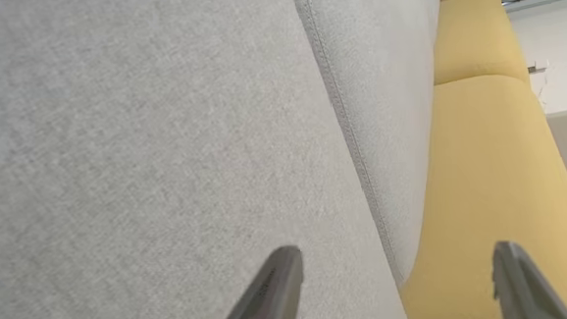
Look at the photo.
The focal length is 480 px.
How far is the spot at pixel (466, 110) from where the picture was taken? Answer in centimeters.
It's 138 cm away.

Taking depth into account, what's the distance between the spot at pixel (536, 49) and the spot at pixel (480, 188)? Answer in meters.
About 1.86 m.

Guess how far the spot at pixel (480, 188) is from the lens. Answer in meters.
Somewhere near 1.01 m.

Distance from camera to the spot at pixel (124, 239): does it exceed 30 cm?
no

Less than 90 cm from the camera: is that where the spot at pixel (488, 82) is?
no

